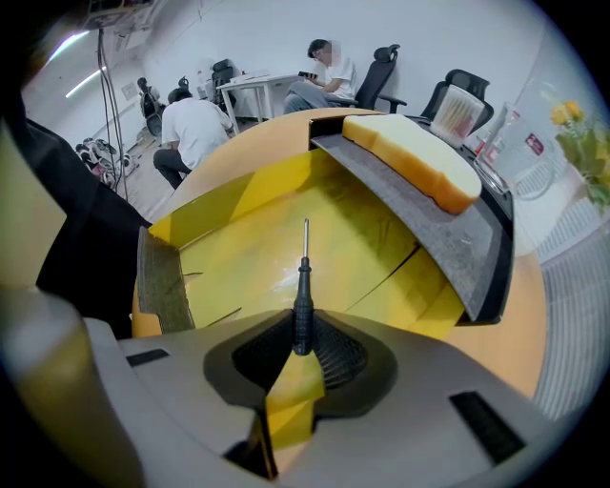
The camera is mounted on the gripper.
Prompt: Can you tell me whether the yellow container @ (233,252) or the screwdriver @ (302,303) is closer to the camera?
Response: The screwdriver.

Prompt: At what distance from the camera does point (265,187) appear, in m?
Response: 0.144 meters.

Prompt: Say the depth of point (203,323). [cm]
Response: 10.6 centimeters.

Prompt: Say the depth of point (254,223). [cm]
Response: 15.0 centimeters.

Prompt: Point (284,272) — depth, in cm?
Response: 12.7 centimeters.

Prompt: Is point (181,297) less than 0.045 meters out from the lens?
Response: No.

